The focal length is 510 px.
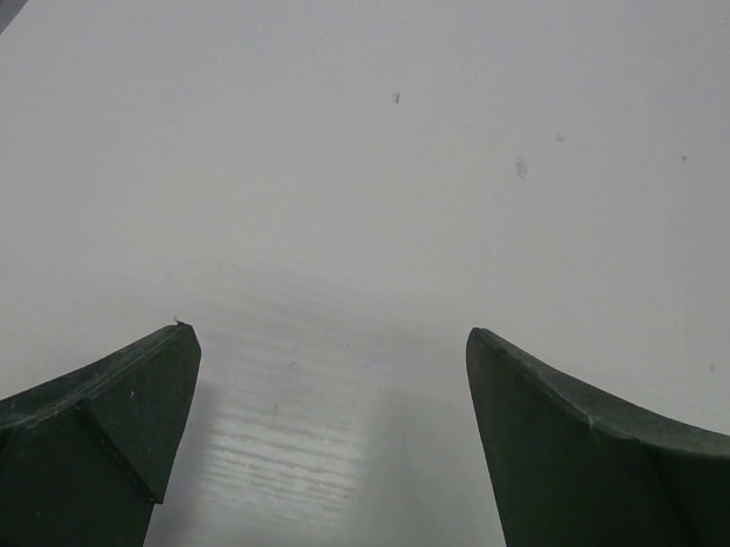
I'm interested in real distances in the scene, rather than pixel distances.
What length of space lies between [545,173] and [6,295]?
250 millimetres

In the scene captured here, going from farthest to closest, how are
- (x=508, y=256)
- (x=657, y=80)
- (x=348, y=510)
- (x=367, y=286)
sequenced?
(x=657, y=80) → (x=508, y=256) → (x=367, y=286) → (x=348, y=510)

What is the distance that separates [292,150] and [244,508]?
0.513ft

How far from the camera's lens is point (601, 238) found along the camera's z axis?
0.252 m

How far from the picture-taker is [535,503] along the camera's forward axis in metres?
0.094

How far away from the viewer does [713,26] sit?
1.181ft

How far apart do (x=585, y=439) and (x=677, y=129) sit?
293mm

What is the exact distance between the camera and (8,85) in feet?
0.744

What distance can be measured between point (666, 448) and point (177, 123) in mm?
233

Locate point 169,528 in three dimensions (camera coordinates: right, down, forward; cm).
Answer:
(-6.4, 8.4, 16.1)

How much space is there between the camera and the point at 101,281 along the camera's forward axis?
194 millimetres

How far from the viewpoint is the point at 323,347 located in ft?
0.653

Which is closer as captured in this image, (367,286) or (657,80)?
(367,286)

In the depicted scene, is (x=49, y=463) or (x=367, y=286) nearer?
(x=49, y=463)

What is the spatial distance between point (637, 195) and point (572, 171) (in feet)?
0.120

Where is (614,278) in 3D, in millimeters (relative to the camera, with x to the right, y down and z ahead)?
(118, 2, 242)

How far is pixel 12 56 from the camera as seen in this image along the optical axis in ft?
0.771

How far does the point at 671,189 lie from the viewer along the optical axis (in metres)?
0.277

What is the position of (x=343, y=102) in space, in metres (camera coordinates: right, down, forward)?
(-0.011, -0.088, 0.260)

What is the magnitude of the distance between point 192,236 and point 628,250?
0.206 meters

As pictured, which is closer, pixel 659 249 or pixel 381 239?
pixel 381 239

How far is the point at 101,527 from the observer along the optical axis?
9.1cm

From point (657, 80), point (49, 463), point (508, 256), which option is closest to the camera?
point (49, 463)
